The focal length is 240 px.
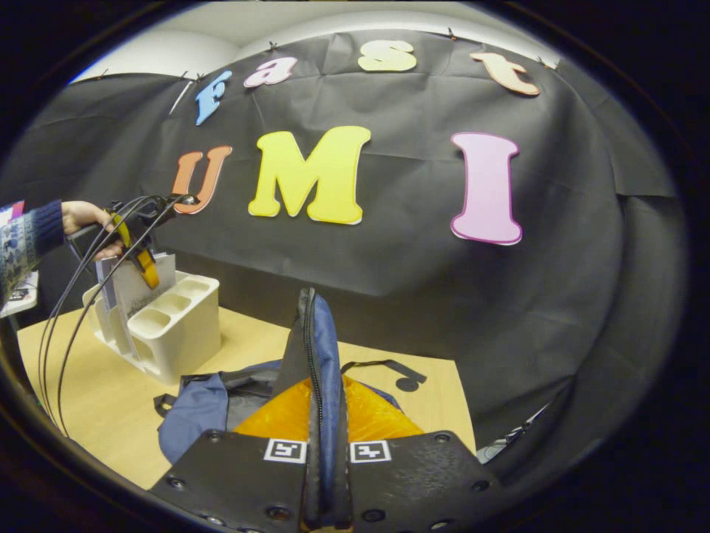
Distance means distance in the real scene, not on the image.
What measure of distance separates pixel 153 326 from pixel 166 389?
15.0 cm

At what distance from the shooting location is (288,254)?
0.634m

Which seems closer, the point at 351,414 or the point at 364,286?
the point at 351,414

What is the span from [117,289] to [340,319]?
21.19 inches

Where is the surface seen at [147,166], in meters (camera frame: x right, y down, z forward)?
(-0.983, -0.610, 0.765)

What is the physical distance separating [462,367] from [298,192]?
70.5 centimetres

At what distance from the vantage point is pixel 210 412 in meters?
0.270

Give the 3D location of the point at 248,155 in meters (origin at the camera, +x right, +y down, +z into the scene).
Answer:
(-0.324, -0.419, 0.657)

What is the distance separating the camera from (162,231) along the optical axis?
0.785 m

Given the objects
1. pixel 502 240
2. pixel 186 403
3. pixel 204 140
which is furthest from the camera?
pixel 204 140

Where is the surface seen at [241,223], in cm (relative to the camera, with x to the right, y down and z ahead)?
(-33.8, -15.7, 67.2)

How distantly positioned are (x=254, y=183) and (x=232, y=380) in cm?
61.3

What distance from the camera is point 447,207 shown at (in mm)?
507

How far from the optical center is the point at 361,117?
0.549m

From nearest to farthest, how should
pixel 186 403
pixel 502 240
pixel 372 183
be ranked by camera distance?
pixel 186 403, pixel 502 240, pixel 372 183

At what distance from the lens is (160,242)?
79.3 cm

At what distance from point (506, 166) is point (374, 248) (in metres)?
0.401

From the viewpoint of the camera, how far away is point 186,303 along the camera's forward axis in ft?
1.338

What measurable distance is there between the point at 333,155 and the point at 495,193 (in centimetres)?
41.0

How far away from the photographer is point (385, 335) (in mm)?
614

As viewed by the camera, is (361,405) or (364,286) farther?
(364,286)

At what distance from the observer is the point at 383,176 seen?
1.803 feet

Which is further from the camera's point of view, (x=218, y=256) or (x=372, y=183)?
(x=218, y=256)
